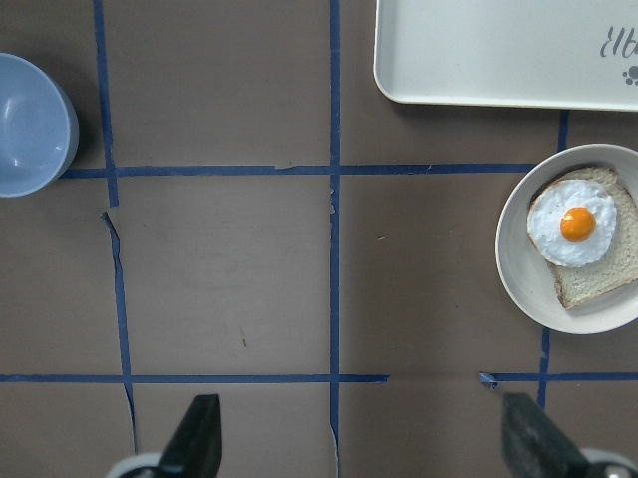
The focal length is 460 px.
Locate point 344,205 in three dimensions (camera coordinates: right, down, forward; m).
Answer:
(0.023, -0.035, 0.498)

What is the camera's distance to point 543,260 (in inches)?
19.85

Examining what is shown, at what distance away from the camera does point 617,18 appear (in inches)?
18.30

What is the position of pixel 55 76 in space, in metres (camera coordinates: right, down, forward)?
(-0.278, -0.168, 0.476)

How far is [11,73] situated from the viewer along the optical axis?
0.44m

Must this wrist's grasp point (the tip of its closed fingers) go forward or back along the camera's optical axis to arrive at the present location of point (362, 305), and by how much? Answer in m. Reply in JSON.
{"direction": "forward", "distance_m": 0.357}

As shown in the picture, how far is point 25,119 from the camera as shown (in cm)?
46.9

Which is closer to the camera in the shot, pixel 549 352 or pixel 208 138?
pixel 208 138

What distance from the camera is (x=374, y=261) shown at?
20.02 inches

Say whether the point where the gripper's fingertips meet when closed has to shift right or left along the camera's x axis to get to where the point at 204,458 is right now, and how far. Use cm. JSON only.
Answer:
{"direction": "left", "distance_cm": 4.5}

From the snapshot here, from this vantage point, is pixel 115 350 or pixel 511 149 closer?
pixel 511 149

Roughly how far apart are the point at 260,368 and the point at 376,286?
164 millimetres

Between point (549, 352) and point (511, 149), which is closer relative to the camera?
point (511, 149)

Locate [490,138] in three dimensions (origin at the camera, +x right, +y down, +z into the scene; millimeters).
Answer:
(177, -105, 487)

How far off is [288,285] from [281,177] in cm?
11.9

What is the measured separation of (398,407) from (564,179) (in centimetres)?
31.2

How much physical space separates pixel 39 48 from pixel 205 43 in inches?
6.76

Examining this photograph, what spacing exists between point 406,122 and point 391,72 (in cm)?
5.3

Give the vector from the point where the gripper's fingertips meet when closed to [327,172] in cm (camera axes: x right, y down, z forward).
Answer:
(-0.8, -12.8, 33.2)

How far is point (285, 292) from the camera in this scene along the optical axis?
51.5 cm

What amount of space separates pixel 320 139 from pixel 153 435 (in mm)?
397

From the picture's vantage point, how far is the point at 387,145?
48.7 cm

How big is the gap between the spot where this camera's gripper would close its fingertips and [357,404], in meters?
0.40

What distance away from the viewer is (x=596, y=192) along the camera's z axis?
472 millimetres

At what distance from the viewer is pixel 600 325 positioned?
1.647 feet
